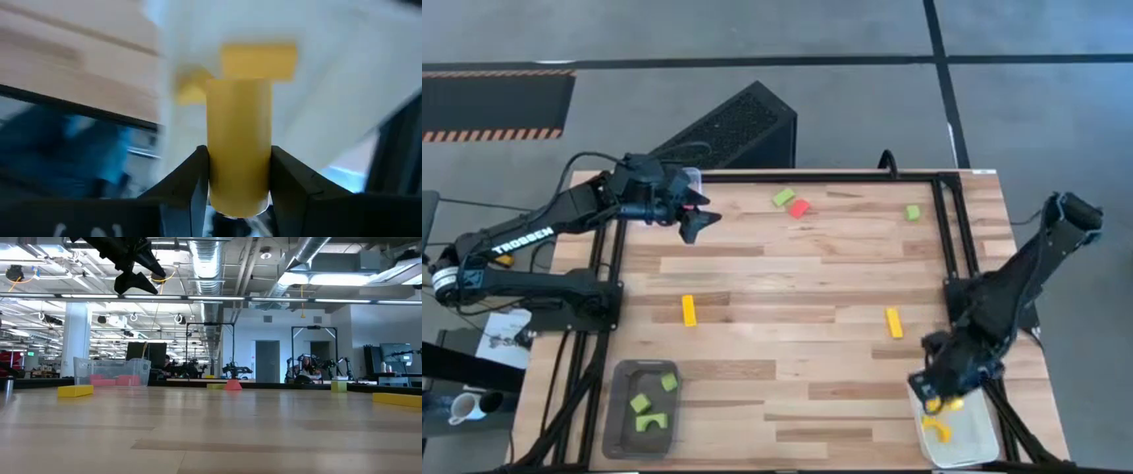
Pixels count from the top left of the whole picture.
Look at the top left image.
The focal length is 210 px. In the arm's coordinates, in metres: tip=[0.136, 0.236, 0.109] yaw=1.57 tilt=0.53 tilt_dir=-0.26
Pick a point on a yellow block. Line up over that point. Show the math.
Yellow block: at (239, 131)
Spot straight below the gripper: (233, 156)
Offset right in the picture ~ 0.001 m
Offset up in the picture ~ 0.025 m
Picture right, in the arm's axes = (cos(yaw), sin(yaw)) = (cos(1.57), sin(1.57)) = (0.001, 1.000)
Picture up, in the arm's axes = (-sin(yaw), cos(yaw)) = (-1.000, 0.001)
Move = offset right * picture right + offset up * picture up = 0.001 * (0.001, 1.000) + 0.025 * (-1.000, 0.001) = (-0.025, 0.001) m
Target = tip + move = (0.136, 0.236) + (-0.025, 0.001) = (0.111, 0.237) m
Distance to move = sqrt((-0.025)**2 + 0.001**2) = 0.025 m
Lined up already (within 0.02 m)? 0.025 >= 0.02, so no
